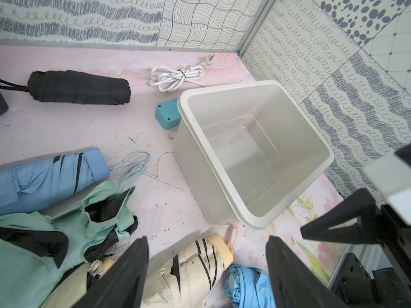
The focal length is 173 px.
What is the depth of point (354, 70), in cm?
50.7
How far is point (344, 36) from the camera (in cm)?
50.4
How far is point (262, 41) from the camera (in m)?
0.70
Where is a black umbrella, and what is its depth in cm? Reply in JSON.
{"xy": [76, 88], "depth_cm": 30.8}
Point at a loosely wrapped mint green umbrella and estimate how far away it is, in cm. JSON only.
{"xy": [17, 253], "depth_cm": 16.0}
